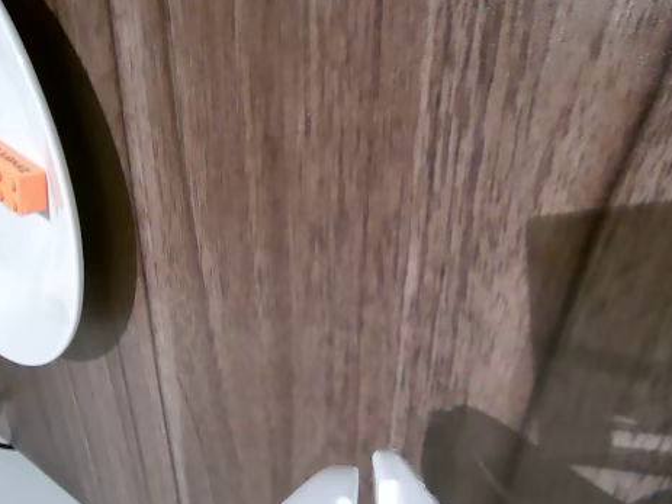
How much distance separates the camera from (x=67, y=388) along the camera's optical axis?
0.854 ft

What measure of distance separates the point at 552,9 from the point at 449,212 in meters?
0.040

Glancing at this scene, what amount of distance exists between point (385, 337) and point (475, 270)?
0.104ft

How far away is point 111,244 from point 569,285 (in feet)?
0.529

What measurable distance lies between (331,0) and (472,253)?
0.205 feet

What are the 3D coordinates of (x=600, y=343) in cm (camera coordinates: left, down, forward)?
(-5.2, 1.8, 10.2)

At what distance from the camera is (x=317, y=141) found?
0.411ft

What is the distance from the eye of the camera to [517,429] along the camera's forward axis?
0.387 feet

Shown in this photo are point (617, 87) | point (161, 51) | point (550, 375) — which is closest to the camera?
point (617, 87)

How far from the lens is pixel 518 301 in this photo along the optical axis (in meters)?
0.109

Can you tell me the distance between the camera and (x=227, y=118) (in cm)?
13.9

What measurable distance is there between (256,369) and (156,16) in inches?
4.33

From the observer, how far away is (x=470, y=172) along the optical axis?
0.107 meters

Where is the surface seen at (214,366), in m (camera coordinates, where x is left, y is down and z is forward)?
(0.045, 0.042, 0.179)

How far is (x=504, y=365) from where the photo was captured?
11.5cm

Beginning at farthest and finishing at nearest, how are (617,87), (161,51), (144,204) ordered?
(144,204), (161,51), (617,87)

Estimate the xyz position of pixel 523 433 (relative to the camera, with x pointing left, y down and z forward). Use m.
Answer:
(-0.043, 0.042, 0.118)

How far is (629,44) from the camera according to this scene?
0.285ft

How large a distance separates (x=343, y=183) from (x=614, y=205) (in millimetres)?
57

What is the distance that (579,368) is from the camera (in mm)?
106

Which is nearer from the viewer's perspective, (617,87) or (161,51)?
(617,87)

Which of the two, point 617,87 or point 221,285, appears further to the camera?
point 221,285
